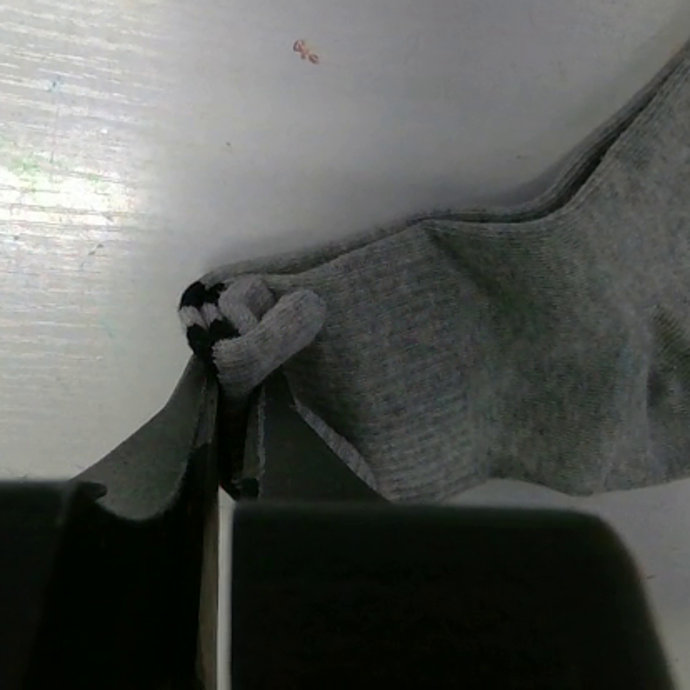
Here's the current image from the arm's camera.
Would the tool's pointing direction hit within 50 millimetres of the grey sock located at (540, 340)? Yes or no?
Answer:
no
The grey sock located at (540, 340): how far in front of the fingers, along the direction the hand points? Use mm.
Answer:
approx. 12 millimetres
